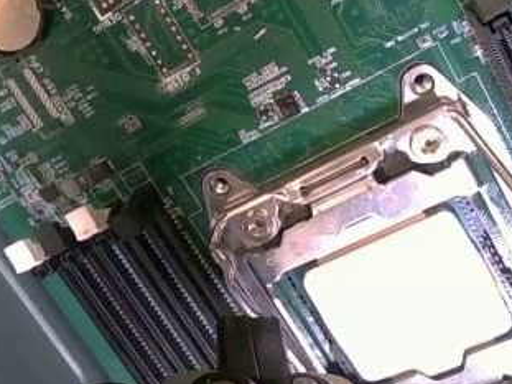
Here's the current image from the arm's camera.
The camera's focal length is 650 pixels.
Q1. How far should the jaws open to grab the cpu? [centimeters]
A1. 4.2

